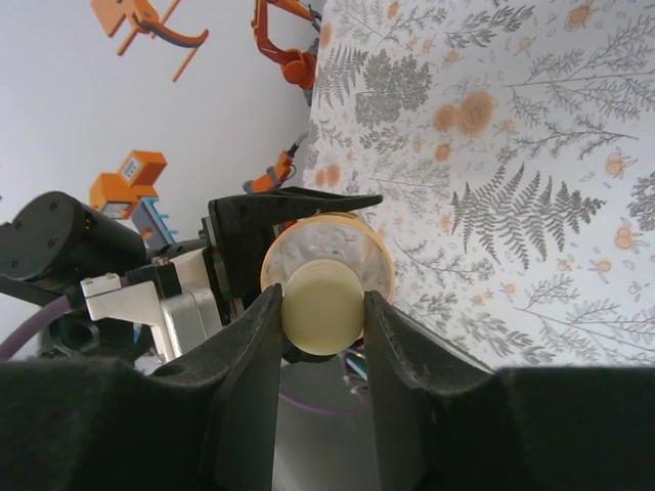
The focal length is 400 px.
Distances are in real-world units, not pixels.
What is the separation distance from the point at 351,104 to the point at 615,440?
63.5 centimetres

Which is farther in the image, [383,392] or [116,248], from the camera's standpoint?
[116,248]

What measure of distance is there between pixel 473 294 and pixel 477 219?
8.1 centimetres

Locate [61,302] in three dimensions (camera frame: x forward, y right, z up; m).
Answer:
(0.175, -0.117, -0.026)

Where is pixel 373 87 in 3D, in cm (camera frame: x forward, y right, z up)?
(57.7, 6.3, 22.5)

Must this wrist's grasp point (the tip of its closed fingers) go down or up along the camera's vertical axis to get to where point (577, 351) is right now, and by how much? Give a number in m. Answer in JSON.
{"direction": "down", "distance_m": 0.074}

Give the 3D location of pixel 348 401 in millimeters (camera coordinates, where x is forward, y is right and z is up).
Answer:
(644, 30, -253)

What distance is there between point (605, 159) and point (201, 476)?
373mm

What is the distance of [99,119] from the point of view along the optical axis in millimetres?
617

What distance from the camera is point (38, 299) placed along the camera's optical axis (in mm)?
233

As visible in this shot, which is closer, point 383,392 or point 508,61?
point 383,392

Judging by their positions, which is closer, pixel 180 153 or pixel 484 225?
pixel 484 225

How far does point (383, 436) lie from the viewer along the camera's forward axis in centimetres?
10.2

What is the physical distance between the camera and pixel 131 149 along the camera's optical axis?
0.65 m

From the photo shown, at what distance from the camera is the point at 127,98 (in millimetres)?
630

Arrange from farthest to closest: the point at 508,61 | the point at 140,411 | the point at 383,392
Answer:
the point at 508,61 → the point at 383,392 → the point at 140,411

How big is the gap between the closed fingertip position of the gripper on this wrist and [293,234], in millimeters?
43

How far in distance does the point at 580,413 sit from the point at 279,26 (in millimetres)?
812

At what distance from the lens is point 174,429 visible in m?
0.05

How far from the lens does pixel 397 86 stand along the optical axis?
0.53 metres

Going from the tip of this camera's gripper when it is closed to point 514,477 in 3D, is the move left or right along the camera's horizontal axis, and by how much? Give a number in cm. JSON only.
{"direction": "right", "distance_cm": 2.0}

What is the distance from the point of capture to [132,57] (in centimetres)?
61.8

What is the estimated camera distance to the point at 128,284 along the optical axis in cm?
18.5

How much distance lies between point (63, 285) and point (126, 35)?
20.88 inches

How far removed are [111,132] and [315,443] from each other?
2.102 ft

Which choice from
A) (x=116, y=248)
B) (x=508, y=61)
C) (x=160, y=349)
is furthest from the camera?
(x=508, y=61)

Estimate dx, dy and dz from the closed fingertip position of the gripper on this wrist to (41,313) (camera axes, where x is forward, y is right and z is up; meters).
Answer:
(0.022, -0.122, -0.011)
